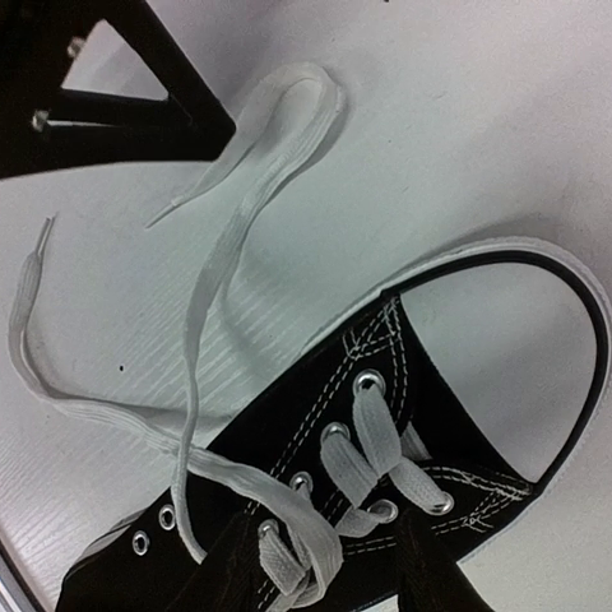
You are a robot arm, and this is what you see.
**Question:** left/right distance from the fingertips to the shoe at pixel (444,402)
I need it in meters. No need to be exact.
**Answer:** 0.03 m right

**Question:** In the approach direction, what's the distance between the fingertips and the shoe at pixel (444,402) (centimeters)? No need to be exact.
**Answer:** 3 cm

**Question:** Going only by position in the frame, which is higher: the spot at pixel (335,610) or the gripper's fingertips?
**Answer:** the gripper's fingertips

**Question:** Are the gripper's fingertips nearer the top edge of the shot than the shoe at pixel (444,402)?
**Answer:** no

